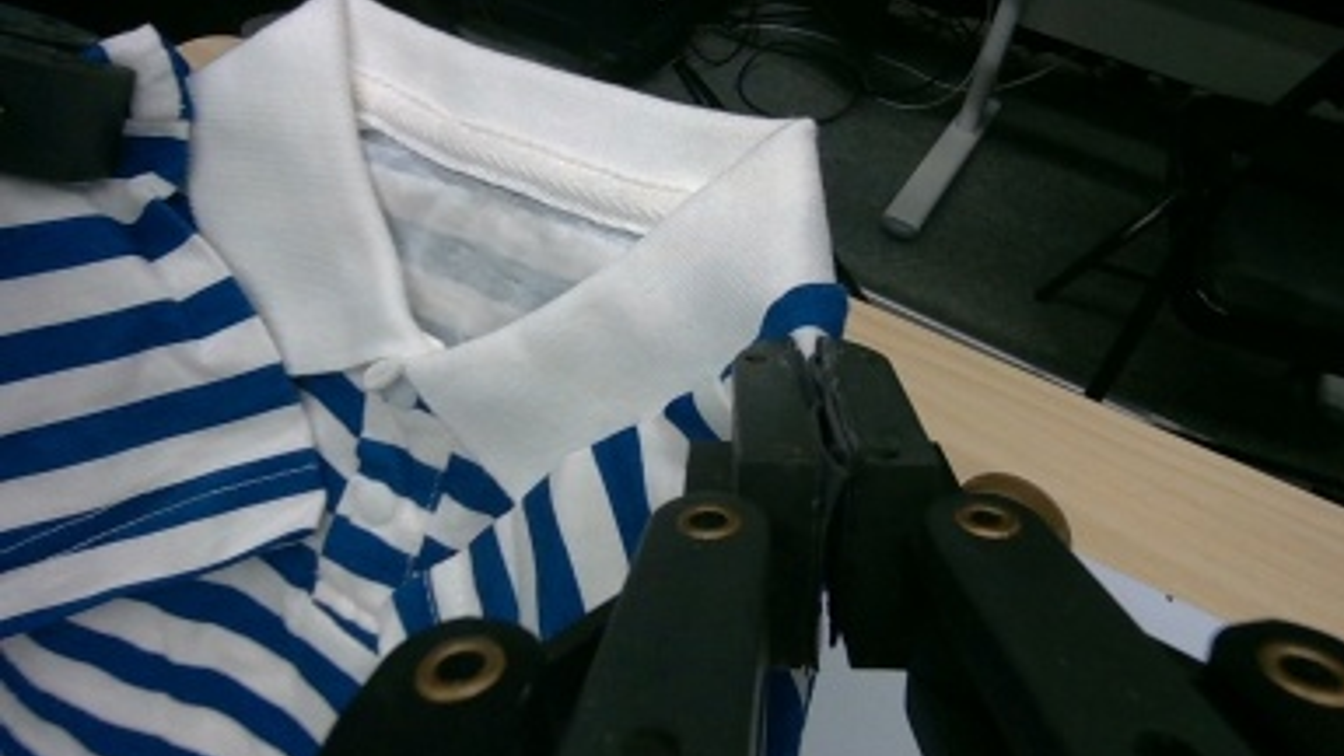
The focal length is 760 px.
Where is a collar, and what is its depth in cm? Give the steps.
Pixel: (694, 176)
Edge pixels: (443, 416), (545, 67)
Apparent span = sqrt((545 - 443)**2 + (416 - 67)**2) = 364 px
Real span ~ 6.8 cm
Depth = focal length * real span / apparent span = 760 * 6.8 / 364 = 14.2 cm
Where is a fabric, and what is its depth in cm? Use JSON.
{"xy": [516, 243], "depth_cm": 14.2}
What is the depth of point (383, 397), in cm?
15.0
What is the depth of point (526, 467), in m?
0.13
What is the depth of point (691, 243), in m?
0.11
